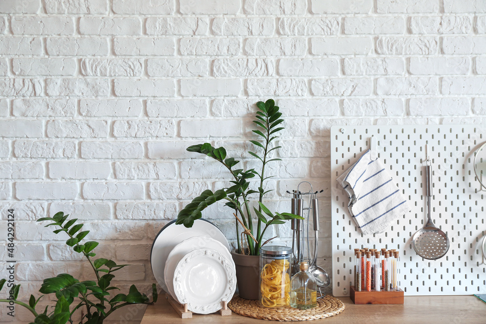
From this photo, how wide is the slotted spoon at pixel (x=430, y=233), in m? 0.10 metres
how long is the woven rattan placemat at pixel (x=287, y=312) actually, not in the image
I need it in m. 0.34 metres
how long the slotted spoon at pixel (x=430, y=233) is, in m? 0.36 metres
